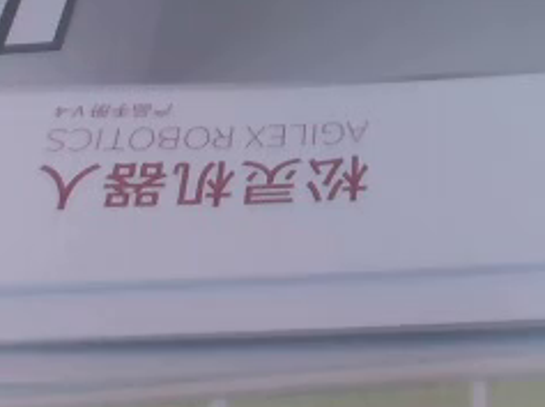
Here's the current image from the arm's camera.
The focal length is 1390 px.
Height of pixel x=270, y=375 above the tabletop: 0 cm
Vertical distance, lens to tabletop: 22 cm
